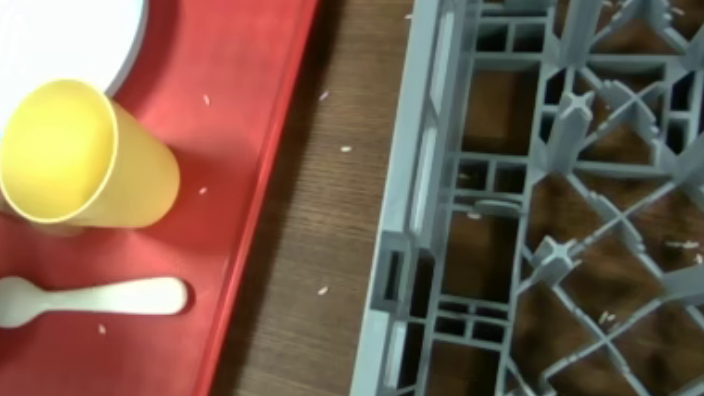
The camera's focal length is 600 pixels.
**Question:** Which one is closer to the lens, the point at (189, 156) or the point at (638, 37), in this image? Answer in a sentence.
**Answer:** Depth-wise, of the point at (189, 156) and the point at (638, 37), the nearer is the point at (638, 37).

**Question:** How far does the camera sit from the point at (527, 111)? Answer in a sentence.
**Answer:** The camera sees the point at (527, 111) at a depth of 32.0cm.

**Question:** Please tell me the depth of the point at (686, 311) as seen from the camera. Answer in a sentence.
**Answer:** Along the camera's viewing axis, the point at (686, 311) is 28.3cm out.

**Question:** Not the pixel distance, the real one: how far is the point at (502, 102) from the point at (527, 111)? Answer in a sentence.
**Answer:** From the point at (502, 102) to the point at (527, 111) it is 1.3cm.

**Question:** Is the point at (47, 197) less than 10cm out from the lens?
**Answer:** no

